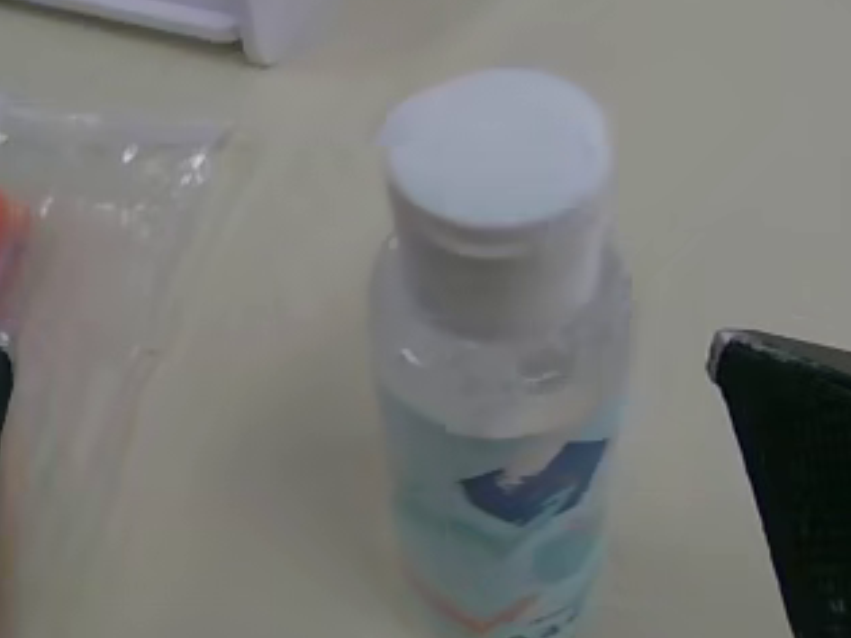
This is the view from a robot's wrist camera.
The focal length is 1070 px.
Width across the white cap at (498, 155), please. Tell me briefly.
Roughly 2.1cm.
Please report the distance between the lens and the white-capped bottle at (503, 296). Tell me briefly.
Roughly 10.8cm from the viewpoint.
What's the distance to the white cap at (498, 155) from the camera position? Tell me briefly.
Looks like 10.4cm.
